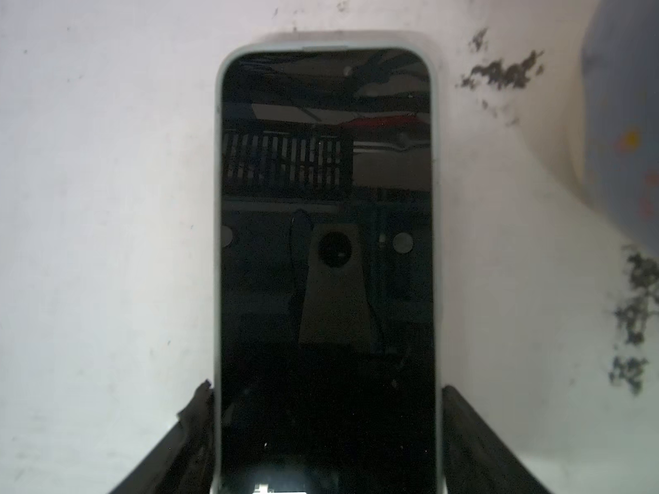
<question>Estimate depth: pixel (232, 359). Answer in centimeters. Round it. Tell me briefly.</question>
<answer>From the viewpoint of this photo, pixel (232, 359) is 9 cm away.</answer>
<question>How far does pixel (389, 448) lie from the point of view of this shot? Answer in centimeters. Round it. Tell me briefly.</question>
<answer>Pixel (389, 448) is at a depth of 9 cm.</answer>
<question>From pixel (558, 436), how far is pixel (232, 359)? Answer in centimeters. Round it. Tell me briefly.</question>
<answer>The distance of pixel (558, 436) from pixel (232, 359) is about 12 cm.</answer>
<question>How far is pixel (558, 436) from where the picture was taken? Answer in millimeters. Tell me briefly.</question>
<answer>Pixel (558, 436) is at a depth of 98 mm.</answer>
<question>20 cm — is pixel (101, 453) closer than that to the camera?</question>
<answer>yep</answer>
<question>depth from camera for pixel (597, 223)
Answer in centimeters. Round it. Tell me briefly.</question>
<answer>Pixel (597, 223) appears at a camera distance of 10 cm.</answer>
